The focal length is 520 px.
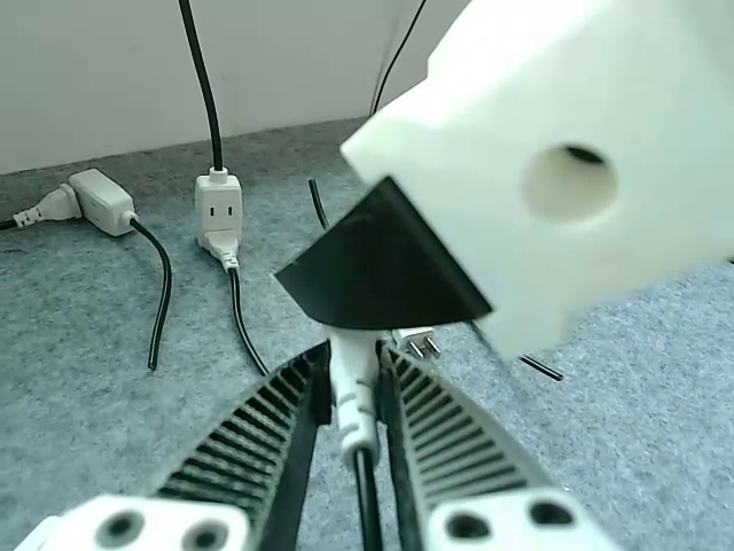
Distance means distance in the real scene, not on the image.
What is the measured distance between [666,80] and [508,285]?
41 millimetres

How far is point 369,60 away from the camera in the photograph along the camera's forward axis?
1.788 feet

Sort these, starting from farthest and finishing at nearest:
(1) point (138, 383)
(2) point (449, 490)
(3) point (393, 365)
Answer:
(1) point (138, 383)
(3) point (393, 365)
(2) point (449, 490)

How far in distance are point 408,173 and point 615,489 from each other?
28.5 centimetres

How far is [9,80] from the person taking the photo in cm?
35.2

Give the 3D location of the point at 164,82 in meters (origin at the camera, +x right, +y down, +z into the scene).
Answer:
(-0.165, -0.157, 0.423)

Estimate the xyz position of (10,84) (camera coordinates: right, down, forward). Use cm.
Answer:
(-24.4, -13.1, 35.4)

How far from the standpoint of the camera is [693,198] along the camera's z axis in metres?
0.08

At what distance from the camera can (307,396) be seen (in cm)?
11.1

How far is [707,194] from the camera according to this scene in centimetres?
7.8

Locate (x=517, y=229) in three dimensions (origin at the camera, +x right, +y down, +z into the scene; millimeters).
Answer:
(27, -8, 92)

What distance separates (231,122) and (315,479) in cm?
34.6

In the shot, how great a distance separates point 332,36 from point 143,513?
0.50m

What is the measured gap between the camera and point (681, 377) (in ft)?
1.38

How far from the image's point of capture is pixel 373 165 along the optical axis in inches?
3.90

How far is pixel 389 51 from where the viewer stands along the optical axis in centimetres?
55.3

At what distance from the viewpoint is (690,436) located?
0.36 m

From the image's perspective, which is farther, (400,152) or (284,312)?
(284,312)

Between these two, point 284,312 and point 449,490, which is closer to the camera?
point 449,490

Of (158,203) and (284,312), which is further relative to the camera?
(158,203)

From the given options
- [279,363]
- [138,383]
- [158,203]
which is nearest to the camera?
[138,383]

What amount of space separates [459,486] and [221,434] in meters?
0.04

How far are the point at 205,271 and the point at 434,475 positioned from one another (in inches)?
14.17
